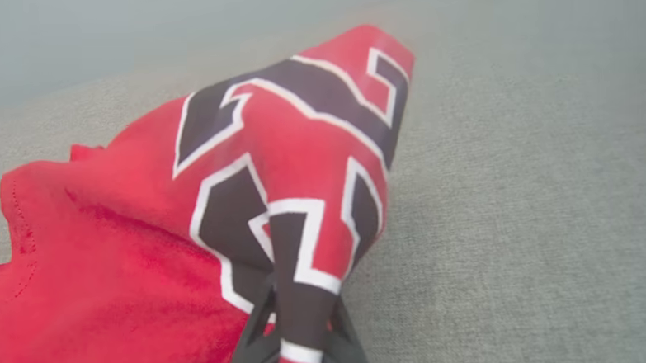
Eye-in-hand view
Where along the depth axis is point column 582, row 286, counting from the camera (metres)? 0.146 metres.
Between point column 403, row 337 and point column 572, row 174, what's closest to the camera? Point column 403, row 337.
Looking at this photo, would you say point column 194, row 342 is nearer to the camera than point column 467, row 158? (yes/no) Yes.
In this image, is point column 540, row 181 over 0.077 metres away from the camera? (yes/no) Yes.
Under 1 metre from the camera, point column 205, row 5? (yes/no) Yes.
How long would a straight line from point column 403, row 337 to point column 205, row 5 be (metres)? 0.631 metres.
